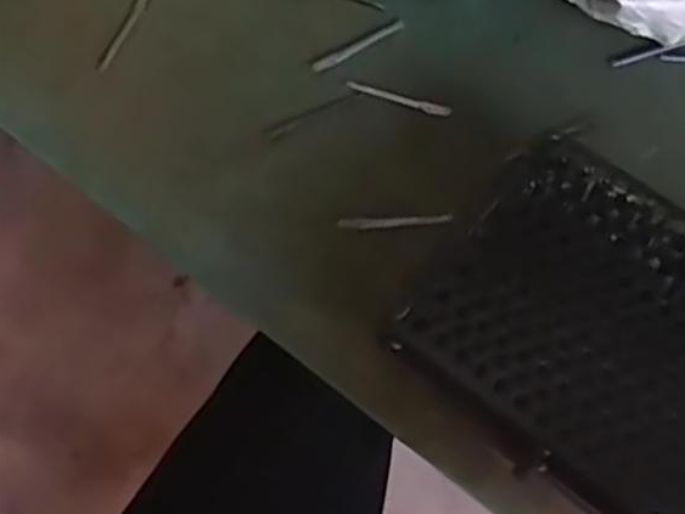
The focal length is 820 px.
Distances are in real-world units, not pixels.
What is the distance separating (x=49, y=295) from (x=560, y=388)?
0.865m

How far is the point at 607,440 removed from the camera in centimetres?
36.9

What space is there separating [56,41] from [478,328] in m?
0.349

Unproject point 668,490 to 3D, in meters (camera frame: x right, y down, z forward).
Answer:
(0.144, 0.103, 0.359)

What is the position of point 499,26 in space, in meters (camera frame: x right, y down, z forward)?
(0.100, -0.148, 0.514)

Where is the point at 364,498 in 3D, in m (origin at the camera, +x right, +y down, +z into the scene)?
(0.015, 0.160, 0.548)

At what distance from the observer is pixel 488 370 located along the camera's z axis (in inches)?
15.18

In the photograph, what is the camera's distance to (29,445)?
3.517 feet

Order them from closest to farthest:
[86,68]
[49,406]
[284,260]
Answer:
[284,260], [86,68], [49,406]

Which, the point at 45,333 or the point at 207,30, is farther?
the point at 45,333

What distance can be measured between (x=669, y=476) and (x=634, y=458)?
1.6 cm

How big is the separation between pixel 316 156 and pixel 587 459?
24.1 cm

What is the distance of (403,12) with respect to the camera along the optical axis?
53.0 centimetres

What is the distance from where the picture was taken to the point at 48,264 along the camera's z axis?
1.090 m

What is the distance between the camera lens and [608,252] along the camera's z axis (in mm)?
389

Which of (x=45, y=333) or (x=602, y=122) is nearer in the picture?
(x=602, y=122)

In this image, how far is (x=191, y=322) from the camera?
1.126 metres

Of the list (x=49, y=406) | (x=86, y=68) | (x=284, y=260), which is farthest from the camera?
(x=49, y=406)

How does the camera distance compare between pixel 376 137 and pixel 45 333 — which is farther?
pixel 45 333

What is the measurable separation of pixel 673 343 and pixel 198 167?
291 millimetres

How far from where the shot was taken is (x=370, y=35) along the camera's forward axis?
1.733 feet

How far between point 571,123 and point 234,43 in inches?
8.78

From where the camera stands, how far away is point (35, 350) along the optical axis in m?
1.087
